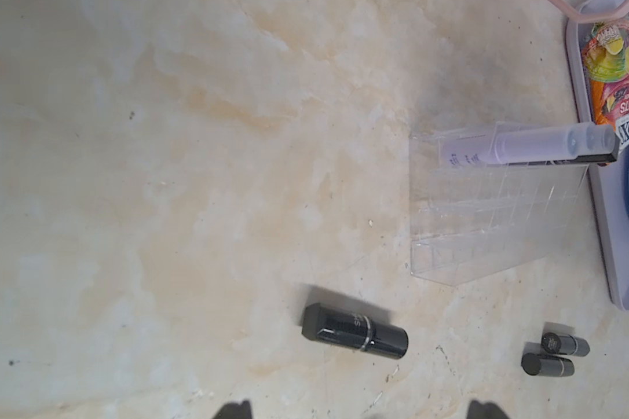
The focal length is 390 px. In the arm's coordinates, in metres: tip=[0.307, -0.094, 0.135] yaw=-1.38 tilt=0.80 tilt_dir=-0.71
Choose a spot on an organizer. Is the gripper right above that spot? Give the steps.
Organizer: pixel (489, 210)
Where the gripper would land: (194, 303)
Gap right in the image ≈ 0.244 m
Gap up in the image ≈ 0.034 m
Image right, in the arm's axes = (cos(yaw), sin(yaw)) = (cos(-1.38), sin(-1.38)) = (0.190, -0.982)
Image up, in the arm's axes = (-sin(yaw), cos(yaw)) = (0.982, 0.190)
Move = gap right × image right + gap up × image up = 0.244 × (0.190, -0.982) + 0.034 × (0.982, 0.190) = (0.080, -0.233) m
Target = tip + move = (0.307, -0.094) + (0.080, -0.233) = (0.387, -0.327) m
Length of the move = √(0.080² + (-0.233)²) = 0.246 m
Lined up (within 0.02 m)? 0.246 ≥ 0.02, so no
